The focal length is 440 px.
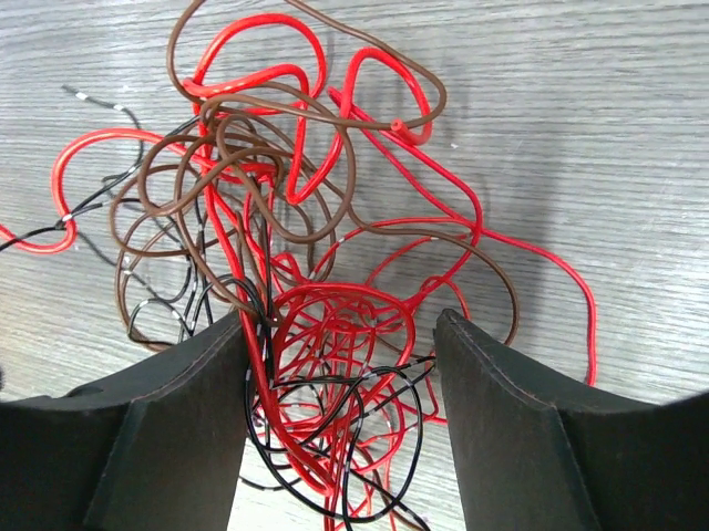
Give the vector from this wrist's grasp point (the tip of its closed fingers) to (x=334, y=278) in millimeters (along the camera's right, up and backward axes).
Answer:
(-6, 13, -19)

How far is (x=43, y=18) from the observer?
197 millimetres

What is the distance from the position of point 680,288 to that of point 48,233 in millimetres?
276

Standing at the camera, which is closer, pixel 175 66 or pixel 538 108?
pixel 538 108

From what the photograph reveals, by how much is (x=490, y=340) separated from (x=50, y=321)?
0.239m

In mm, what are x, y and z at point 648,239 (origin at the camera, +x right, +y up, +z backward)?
(87, 8, -128)

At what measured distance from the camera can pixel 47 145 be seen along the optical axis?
21.2 centimetres

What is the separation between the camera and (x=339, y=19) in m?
0.149

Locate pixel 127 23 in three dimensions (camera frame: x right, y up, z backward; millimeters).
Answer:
(-96, 102, -181)

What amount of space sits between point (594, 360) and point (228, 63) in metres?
0.169

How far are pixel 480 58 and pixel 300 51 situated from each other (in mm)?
64

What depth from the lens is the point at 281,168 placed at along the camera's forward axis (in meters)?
0.150

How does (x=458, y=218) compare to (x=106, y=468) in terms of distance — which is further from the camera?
(x=458, y=218)

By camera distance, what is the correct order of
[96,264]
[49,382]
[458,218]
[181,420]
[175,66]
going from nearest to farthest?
1. [181,420]
2. [458,218]
3. [175,66]
4. [96,264]
5. [49,382]

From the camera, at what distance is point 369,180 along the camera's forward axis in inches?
6.13

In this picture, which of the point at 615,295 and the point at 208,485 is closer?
the point at 208,485

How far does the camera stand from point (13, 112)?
21.6 centimetres

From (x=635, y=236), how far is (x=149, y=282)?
0.198 metres

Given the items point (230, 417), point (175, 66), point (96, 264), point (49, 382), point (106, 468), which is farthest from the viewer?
point (49, 382)

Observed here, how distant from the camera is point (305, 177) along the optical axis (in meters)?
0.162

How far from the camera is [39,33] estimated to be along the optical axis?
200 mm

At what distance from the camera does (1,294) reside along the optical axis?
24.8cm

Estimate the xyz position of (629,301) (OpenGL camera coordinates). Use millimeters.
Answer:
(84, -11, -133)

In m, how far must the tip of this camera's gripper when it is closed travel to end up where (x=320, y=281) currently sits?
0.025

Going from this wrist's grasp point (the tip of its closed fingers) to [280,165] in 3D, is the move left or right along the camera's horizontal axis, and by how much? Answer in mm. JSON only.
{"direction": "left", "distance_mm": 23}

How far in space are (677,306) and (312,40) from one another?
0.472 feet

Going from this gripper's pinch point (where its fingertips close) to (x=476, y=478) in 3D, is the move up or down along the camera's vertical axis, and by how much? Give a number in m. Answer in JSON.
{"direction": "down", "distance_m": 0.032}
